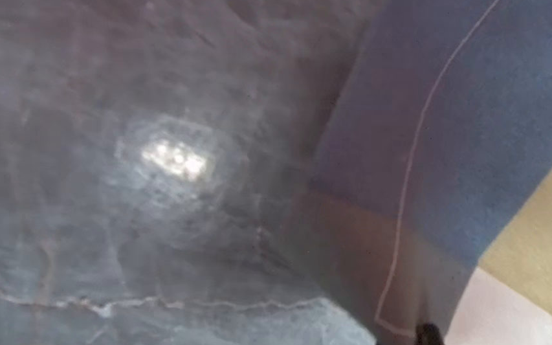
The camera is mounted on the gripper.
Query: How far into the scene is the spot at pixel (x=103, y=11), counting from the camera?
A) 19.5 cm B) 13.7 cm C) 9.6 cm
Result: C
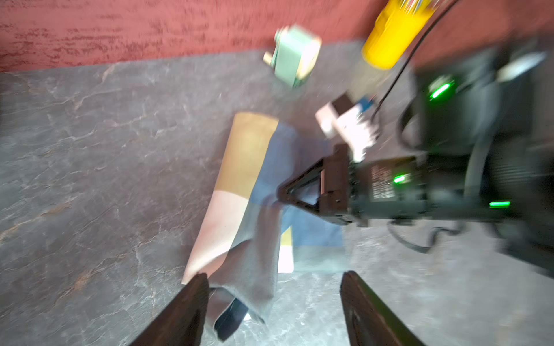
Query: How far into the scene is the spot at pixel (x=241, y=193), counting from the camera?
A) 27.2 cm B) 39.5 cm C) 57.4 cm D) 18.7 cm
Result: A
